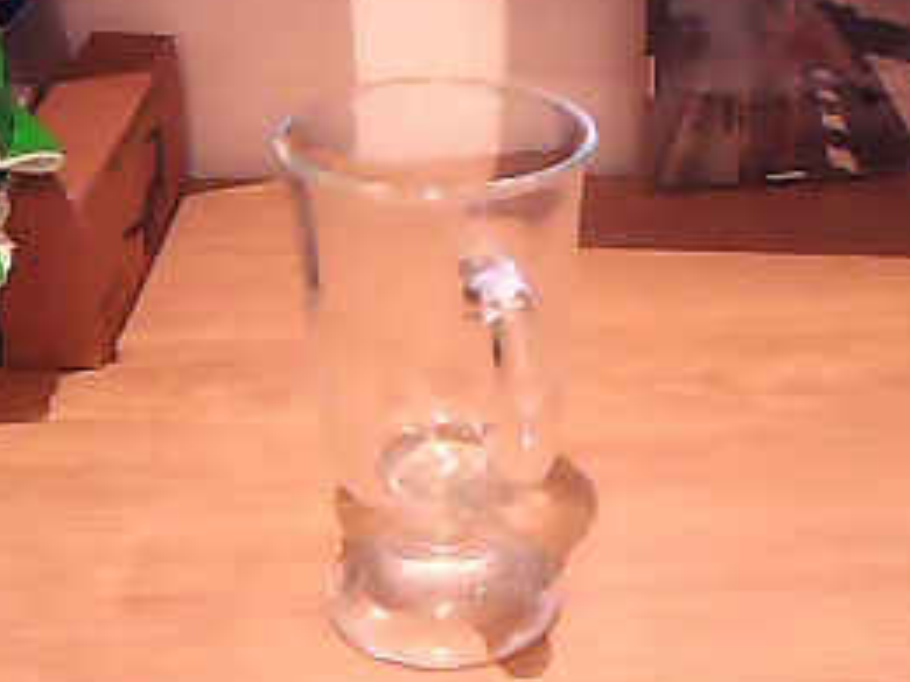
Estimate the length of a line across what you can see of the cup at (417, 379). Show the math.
Real span: about 12.6 cm
Endpoints: (394, 660), (442, 78)
Apparent span = sqrt((442 - 394)^2 + (660 - 78)^2) = 584 px
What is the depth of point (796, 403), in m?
0.45
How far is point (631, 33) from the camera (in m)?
0.58
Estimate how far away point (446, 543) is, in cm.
34.5
